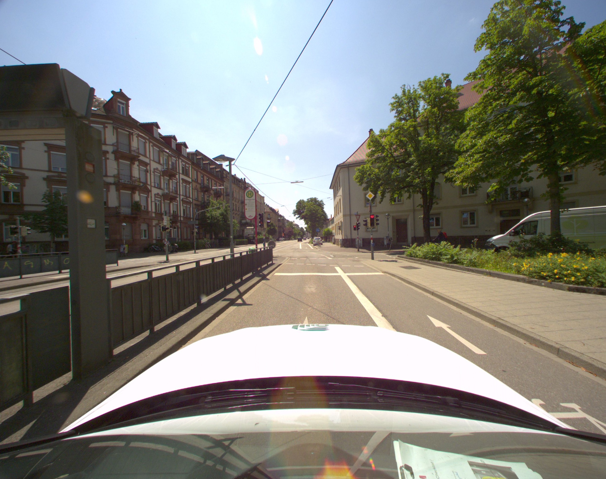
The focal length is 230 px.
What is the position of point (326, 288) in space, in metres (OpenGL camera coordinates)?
(0.61, -1.53, -7.03)

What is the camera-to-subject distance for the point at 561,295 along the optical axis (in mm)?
4738

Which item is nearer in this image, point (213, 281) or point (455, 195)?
point (213, 281)

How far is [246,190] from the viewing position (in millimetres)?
10121

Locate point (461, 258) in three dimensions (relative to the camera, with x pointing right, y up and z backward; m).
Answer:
(6.06, -0.79, -8.91)

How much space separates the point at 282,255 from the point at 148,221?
2215 cm

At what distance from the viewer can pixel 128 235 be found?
91.0 feet

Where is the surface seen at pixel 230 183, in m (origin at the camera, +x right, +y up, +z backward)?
(-2.46, 1.74, -7.29)

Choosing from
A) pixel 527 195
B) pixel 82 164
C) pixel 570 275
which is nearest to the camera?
pixel 82 164

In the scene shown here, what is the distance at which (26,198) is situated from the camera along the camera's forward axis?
2295cm

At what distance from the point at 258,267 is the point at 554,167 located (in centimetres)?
1187

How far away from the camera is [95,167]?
2546 mm

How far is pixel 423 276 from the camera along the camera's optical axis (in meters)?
8.03

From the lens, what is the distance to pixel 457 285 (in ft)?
20.7

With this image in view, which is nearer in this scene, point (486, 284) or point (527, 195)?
point (486, 284)

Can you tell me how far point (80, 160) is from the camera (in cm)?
241

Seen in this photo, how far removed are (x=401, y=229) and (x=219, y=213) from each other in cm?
3132

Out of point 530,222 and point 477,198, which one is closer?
point 530,222

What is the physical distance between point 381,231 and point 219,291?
942 inches

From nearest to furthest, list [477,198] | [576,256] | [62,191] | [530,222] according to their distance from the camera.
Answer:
[576,256] < [530,222] < [477,198] < [62,191]

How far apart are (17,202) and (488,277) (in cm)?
4321

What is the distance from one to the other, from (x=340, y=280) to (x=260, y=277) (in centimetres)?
298

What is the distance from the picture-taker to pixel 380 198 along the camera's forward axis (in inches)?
1066
